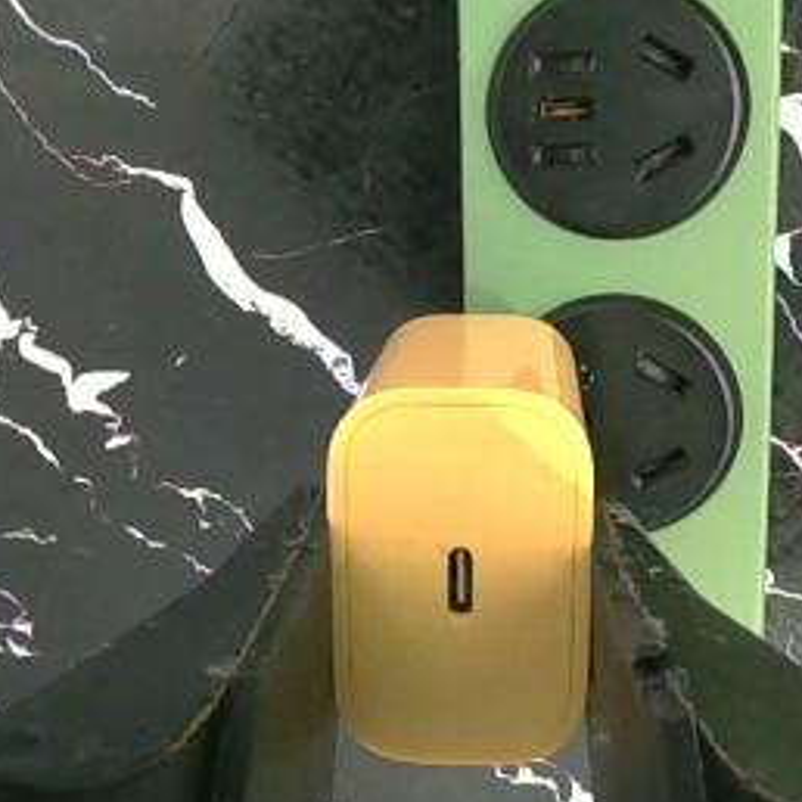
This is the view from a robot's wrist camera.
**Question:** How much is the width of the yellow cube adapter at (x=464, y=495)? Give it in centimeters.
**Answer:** Around 2.7 cm

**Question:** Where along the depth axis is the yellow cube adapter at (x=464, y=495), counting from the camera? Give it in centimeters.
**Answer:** Around 12.5 cm

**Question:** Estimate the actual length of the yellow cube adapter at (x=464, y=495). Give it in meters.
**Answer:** Around 0.053 m

